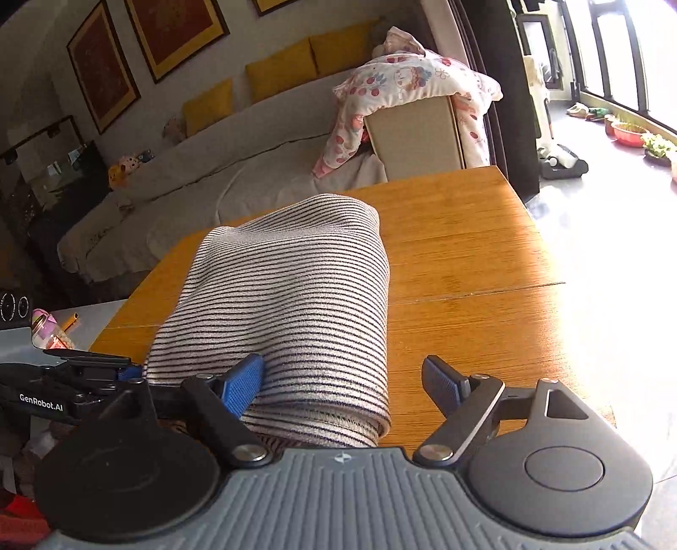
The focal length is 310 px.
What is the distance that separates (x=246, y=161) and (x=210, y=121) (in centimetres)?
64.3

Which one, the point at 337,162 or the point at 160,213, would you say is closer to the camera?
the point at 337,162

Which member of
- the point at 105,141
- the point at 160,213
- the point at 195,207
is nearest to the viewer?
the point at 195,207

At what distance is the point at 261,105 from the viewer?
4.756ft

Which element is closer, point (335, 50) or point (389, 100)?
point (389, 100)

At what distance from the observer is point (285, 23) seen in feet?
4.077

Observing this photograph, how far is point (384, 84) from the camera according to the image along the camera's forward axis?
2.192 ft

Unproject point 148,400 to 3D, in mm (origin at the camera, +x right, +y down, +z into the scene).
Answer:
(-52, 30, 70)

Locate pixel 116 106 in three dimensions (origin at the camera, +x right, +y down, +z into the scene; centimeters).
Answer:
(-183.6, -146.5, 174.9)

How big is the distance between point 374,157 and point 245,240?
2.272 feet

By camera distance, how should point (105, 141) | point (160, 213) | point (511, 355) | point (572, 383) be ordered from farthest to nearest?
1. point (105, 141)
2. point (160, 213)
3. point (511, 355)
4. point (572, 383)

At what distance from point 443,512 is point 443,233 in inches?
11.49

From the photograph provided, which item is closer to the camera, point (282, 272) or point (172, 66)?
point (282, 272)

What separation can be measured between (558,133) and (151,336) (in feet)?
9.235

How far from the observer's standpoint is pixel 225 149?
5.289ft

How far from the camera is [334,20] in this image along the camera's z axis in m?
1.187

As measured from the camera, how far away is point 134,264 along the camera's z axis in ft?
4.753

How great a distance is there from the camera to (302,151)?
116.7 centimetres

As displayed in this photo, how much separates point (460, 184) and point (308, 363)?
34.4cm

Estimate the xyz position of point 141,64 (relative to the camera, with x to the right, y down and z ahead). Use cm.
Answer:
(-145.2, -160.7, 149.9)

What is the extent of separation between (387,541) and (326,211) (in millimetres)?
231

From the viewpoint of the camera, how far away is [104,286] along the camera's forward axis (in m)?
1.715

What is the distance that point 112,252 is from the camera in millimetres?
1481
